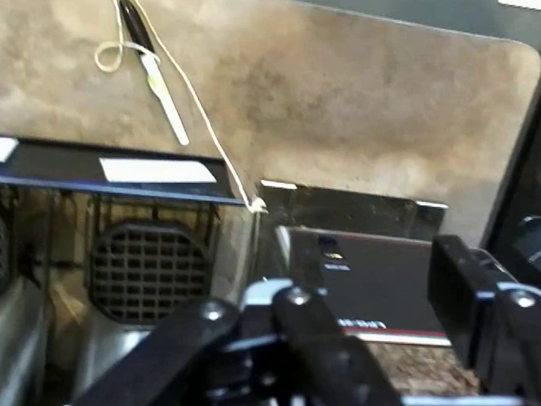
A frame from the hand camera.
<question>What is the depth value of pixel (x=514, y=324)?</question>
<answer>11.6 cm</answer>
<question>Does pixel (x=406, y=289) appear deeper in the image than pixel (x=416, y=71)?</question>
<answer>no</answer>
<question>How distant is pixel (x=514, y=324) from pixel (x=9, y=381)?</question>
<answer>49.6 cm</answer>
<question>What's the camera depth reading for pixel (x=376, y=28)?</question>
<answer>55.8 cm</answer>
<question>Estimate the camera's range to pixel (x=154, y=389).</question>
<answer>9.6 cm</answer>
<question>Where along the depth axis is pixel (x=111, y=112), counting from the camera?</question>
<answer>55.2 cm</answer>
<question>Tell me the distance from the viewpoint to pixel (x=9, y=381).</question>
<answer>50.5 cm</answer>
